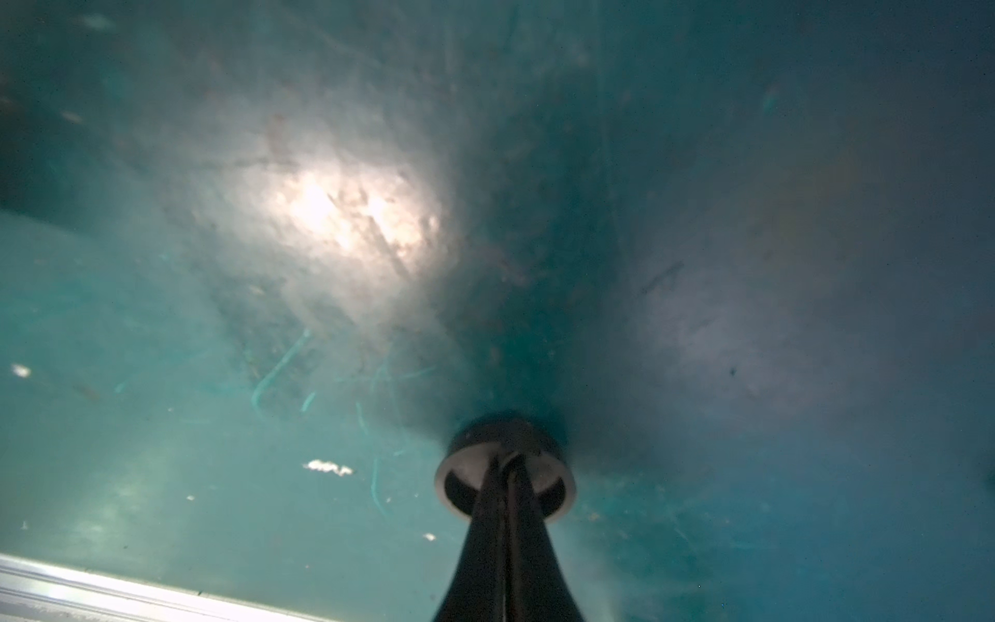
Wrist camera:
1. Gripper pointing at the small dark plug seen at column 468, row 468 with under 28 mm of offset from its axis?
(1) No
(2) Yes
2
